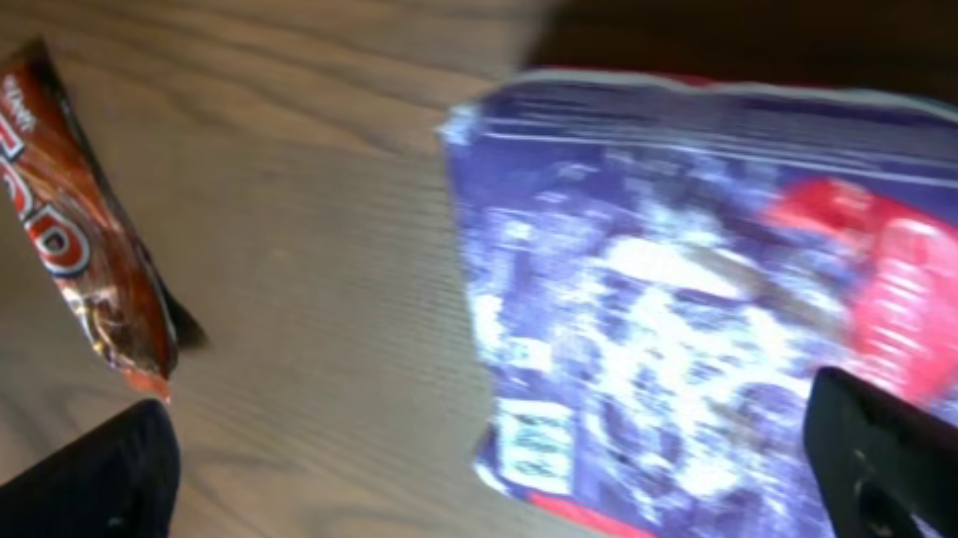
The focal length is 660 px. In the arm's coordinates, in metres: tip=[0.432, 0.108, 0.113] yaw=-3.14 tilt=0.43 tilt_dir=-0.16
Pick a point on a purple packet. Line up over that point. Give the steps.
Purple packet: pixel (730, 235)
Spot straight below the gripper: (594, 255)
Offset right in the image ~ 0.028 m
Offset up in the image ~ 0.010 m
Image right, in the arm's axes = (cos(yaw), sin(yaw)) = (cos(-3.14), sin(-3.14)) = (-1.000, -0.002)
Image up, in the arm's axes = (-sin(yaw), cos(yaw)) = (0.002, -1.000)
Move = offset right * image right + offset up * image up = 0.028 * (-1.000, -0.002) + 0.010 * (0.002, -1.000) = (-0.028, -0.010) m
Target = tip + move = (0.432, 0.108) + (-0.028, -0.010) = (0.404, 0.098) m
Length of the move = sqrt((-0.028)**2 + (-0.010)**2) = 0.030 m
Lined up to begin with (within 0.02 m)? 0.030 >= 0.02, so no
